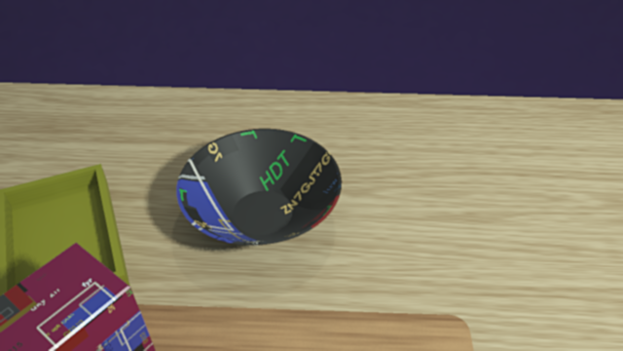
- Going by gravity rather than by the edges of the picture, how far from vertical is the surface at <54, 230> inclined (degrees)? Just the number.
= 90
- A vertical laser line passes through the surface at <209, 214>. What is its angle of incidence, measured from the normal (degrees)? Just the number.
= 44
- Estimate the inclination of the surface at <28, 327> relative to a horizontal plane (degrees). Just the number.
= 0
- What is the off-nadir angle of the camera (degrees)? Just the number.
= 46
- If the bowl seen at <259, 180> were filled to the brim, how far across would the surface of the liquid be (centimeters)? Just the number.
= 10
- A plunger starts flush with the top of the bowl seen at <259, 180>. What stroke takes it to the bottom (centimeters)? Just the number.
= 3
